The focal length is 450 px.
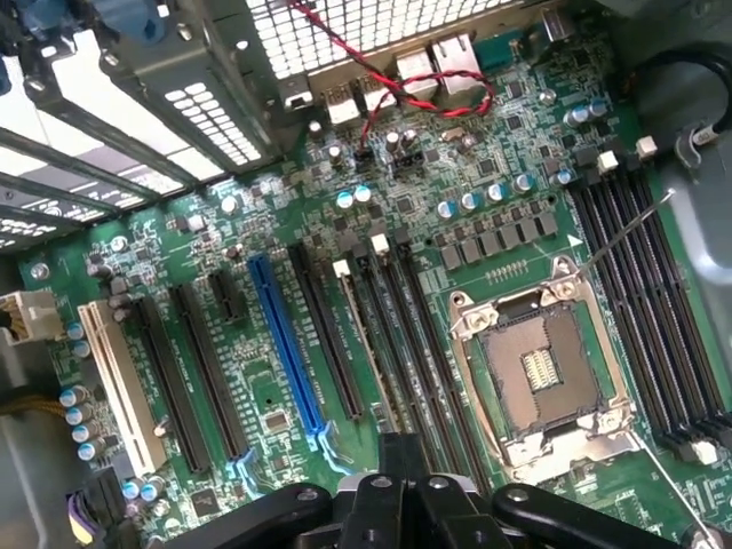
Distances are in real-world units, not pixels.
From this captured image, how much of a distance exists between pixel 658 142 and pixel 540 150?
5.9 cm

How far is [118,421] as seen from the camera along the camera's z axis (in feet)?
0.689

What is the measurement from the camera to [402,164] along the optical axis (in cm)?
21.9

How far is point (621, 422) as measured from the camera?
22.6cm

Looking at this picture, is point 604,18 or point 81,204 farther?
point 604,18

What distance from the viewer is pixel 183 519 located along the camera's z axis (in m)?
0.225

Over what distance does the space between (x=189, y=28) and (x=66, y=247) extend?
159 millimetres

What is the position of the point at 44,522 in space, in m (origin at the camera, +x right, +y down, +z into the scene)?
(-0.142, 0.107, 0.197)

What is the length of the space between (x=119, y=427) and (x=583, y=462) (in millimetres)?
231

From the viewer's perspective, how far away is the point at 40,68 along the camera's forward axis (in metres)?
0.115

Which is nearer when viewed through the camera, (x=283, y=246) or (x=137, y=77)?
(x=137, y=77)

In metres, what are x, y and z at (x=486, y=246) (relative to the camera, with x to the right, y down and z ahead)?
(0.060, -0.016, 0.222)

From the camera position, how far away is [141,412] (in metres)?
0.216

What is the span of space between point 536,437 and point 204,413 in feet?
0.553

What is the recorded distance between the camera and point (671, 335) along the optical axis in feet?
0.743

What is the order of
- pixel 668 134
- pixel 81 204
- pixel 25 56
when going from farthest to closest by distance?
pixel 668 134 > pixel 81 204 > pixel 25 56

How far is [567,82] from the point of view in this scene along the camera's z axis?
22.9cm

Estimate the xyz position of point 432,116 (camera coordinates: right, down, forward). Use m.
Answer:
(0.034, -0.083, 0.228)

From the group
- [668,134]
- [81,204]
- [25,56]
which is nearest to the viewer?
[25,56]

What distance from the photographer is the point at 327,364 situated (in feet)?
0.715

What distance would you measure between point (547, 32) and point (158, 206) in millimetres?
204

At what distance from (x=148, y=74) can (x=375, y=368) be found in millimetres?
158
